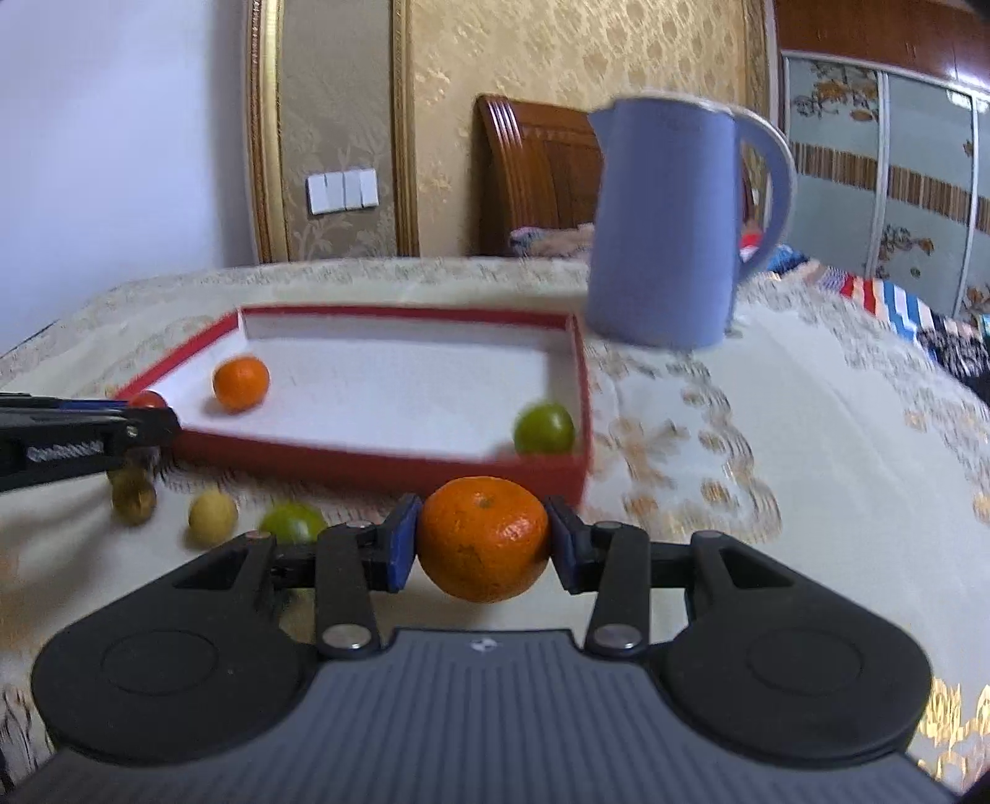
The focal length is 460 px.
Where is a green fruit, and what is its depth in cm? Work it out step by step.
Position in the image: (544, 428)
Endpoints: (515, 428), (574, 428)
Size in the image = 574 - 515 = 59 px
Physical size: about 3.2 cm
Depth = focal length * physical size / size in the image = 460 * 3.2 / 59 = 24.9 cm
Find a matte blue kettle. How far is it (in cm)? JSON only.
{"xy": [668, 269], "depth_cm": 37.3}
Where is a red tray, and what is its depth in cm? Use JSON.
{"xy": [393, 400], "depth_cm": 31.6}
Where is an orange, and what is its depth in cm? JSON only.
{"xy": [482, 534], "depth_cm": 11.6}
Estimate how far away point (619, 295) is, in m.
0.406
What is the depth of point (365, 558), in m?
0.091
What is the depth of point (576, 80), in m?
1.310
